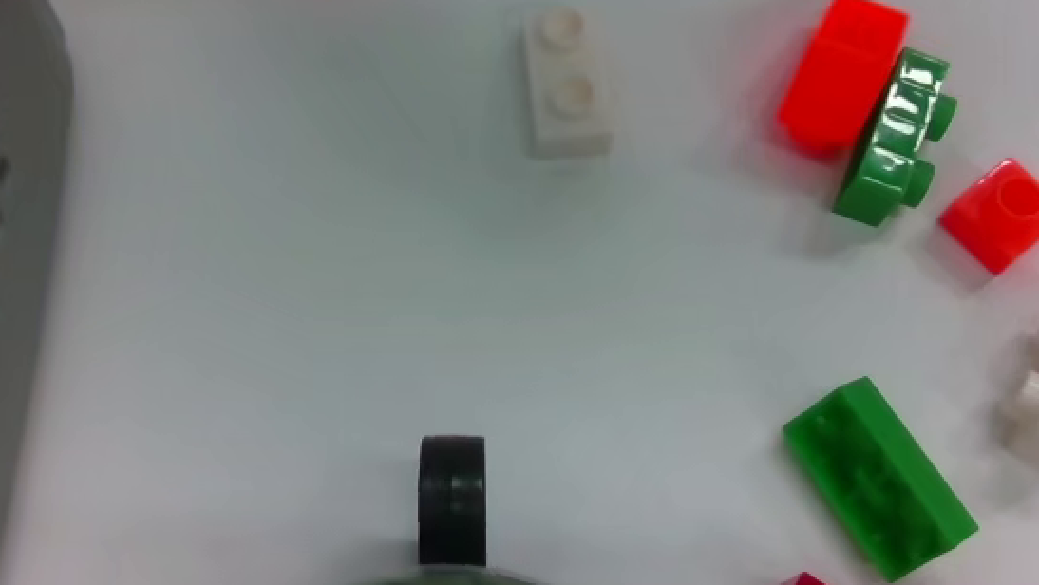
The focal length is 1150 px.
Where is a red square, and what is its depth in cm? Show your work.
Location: (994, 219)
Edges: (972, 187), (1030, 244)
Apparent size = sqrt((1030 - 972)**2 + (244 - 187)**2) = 81 px
Real size ~ 1.5 cm
Distance from the camera = focal length * real size / apparent size = 1150 * 1.5 / 81 = 21.3 cm
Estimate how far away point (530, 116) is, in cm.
24.0
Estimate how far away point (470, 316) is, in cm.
22.6
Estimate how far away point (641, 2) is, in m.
0.250
